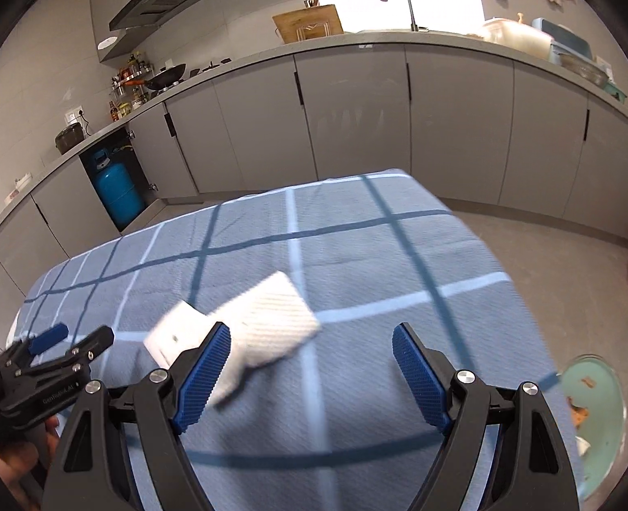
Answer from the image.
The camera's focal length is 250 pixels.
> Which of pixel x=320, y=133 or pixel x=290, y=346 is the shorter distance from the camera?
pixel x=290, y=346
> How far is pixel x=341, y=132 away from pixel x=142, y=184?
156.0 centimeters
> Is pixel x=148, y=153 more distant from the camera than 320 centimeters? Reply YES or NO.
NO
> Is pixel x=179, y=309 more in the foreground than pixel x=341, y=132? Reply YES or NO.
YES
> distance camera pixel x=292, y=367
16.2 centimeters
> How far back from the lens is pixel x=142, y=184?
156.6 centimeters
